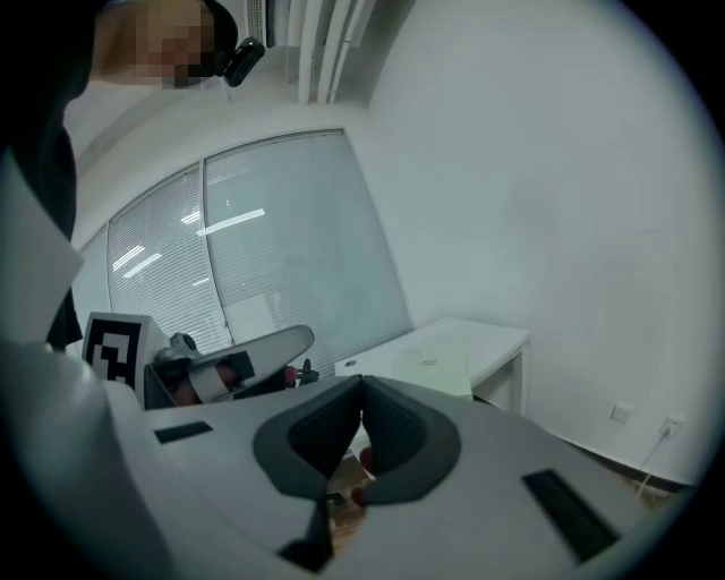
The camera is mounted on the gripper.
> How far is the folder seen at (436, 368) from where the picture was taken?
Approximately 53.1 cm.
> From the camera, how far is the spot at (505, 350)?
Approximately 52.0 cm.
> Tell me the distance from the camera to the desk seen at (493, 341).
Approximately 61.8 cm.
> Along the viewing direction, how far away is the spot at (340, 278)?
Approximately 104.5 cm.
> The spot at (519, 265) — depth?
Approximately 59.8 cm.
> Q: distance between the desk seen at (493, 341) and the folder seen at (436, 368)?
Approximately 32.2 cm.
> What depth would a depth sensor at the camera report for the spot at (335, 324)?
Approximately 103.2 cm.
